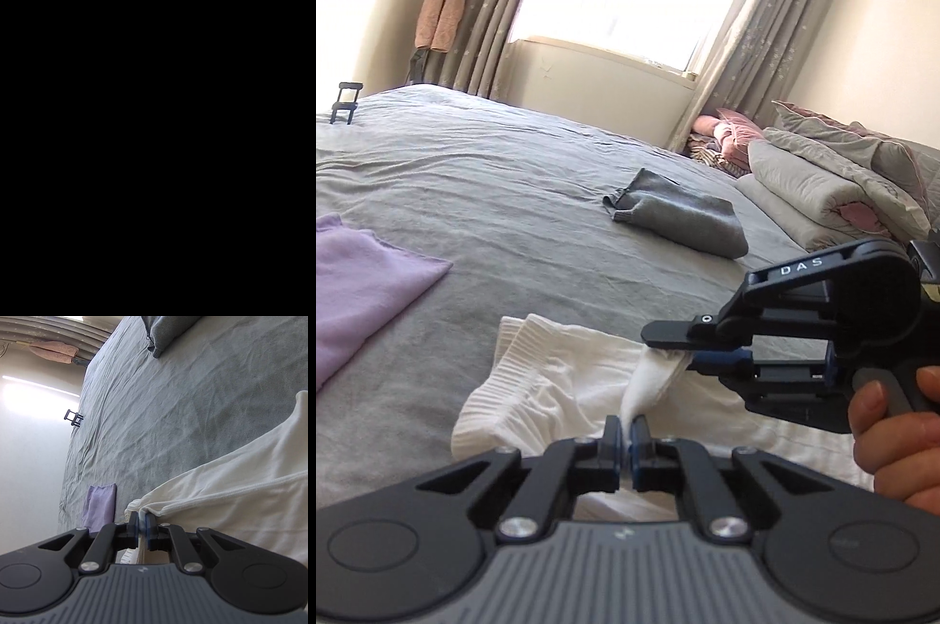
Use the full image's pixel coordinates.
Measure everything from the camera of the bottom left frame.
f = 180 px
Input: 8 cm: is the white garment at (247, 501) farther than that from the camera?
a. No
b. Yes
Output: b. Yes
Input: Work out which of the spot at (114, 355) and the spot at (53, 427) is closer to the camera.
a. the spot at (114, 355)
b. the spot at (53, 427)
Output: a. the spot at (114, 355)
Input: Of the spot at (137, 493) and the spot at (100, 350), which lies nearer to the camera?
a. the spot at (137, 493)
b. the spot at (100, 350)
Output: a. the spot at (137, 493)
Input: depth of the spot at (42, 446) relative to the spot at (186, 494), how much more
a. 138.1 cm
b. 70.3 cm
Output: a. 138.1 cm
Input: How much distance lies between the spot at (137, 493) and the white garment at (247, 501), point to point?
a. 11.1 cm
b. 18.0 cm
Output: b. 18.0 cm
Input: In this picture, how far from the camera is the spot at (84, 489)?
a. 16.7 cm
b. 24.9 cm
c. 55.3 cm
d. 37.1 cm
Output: c. 55.3 cm
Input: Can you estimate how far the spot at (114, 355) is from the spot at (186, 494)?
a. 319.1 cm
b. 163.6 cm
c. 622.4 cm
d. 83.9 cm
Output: d. 83.9 cm
